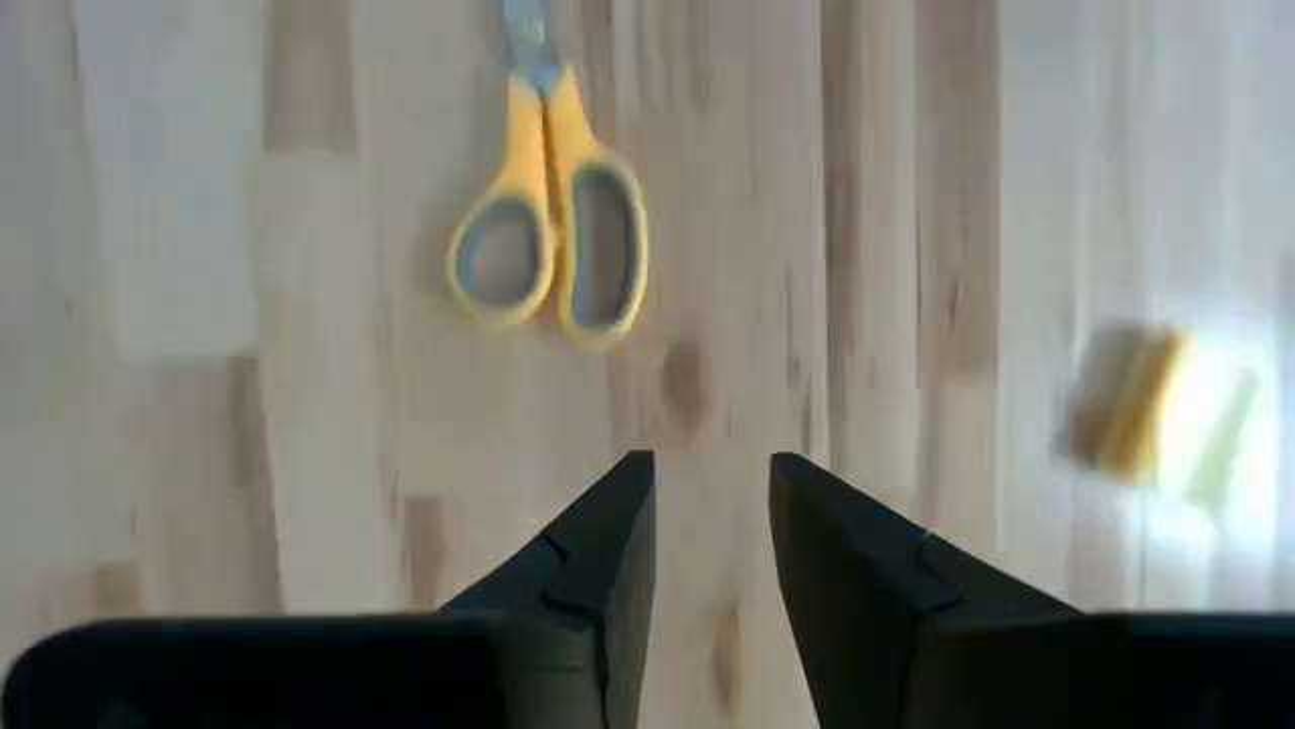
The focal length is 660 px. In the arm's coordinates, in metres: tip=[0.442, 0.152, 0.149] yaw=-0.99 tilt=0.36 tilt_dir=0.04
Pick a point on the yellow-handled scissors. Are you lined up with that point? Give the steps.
Yellow-handled scissors: pixel (547, 223)
Spot straight below the gripper: (613, 393)
Error right in the picture ≈ -0.026 m
Error up in the picture ≈ 0.065 m
Picture right, in the arm's axes = (cos(yaw), sin(yaw)) = (cos(-0.99), sin(-0.99)) = (0.549, -0.836)
Picture up, in the arm's axes = (-sin(yaw), cos(yaw)) = (0.836, 0.549)
Move = error right · picture right + error up · picture up = -0.026 · (0.549, -0.836) + 0.065 · (0.836, 0.549) = (0.040, 0.057) m
New position = tip + move = (0.442, 0.152) + (0.040, 0.057) = (0.482, 0.209) m
Distance to move = √(0.040² + 0.057²) = 0.070 m
Lined up (within 0.02 m)? 0.070 ≥ 0.02, so no
